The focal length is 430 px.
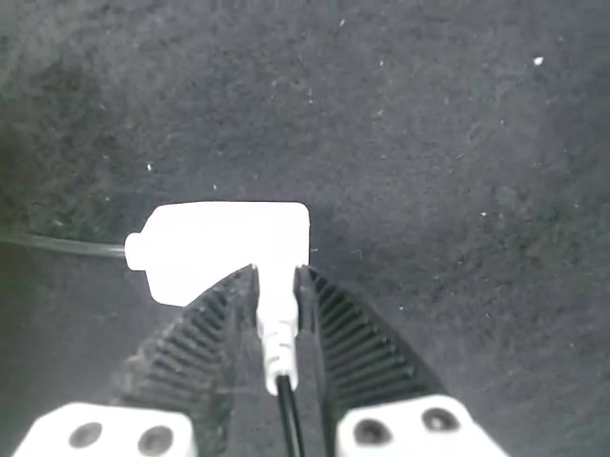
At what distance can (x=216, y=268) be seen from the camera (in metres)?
0.139

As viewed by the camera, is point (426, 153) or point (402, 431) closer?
point (402, 431)

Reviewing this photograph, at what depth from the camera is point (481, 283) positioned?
0.143 metres

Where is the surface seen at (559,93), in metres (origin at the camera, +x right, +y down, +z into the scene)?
(0.068, -0.034, 0.114)

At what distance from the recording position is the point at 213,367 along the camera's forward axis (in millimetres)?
91

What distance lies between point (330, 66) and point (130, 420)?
0.303 ft

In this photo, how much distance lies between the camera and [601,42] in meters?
0.108

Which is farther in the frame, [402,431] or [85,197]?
[85,197]

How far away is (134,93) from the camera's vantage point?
0.119m

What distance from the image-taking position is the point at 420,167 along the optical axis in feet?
0.411

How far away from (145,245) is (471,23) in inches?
4.44

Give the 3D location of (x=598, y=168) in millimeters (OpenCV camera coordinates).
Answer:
(85, -15, 123)

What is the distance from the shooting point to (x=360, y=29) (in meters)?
0.109

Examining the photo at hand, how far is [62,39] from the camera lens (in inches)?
4.46

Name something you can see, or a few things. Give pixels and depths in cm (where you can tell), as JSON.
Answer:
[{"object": "white rectangular outlet socket", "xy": [225, 246], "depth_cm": 13.7}, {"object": "black cloth table", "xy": [429, 113], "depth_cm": 11.8}, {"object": "black cord", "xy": [290, 415]}]

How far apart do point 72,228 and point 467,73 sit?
0.417ft

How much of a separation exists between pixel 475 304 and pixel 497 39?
0.273ft

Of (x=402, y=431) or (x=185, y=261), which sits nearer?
(x=402, y=431)
